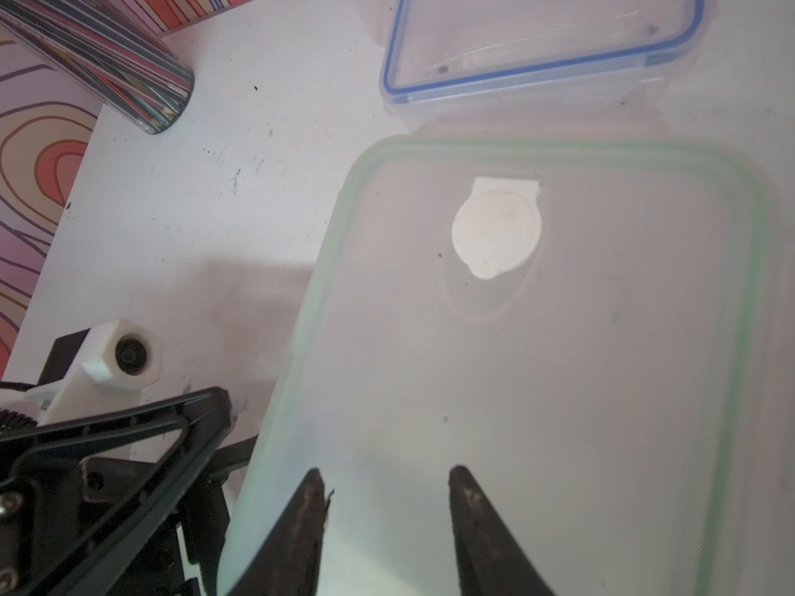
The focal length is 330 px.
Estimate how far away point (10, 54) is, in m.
0.419
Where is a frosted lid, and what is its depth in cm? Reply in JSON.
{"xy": [462, 46], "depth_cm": 22.8}
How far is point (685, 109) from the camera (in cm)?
16.3
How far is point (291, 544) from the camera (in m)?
0.068
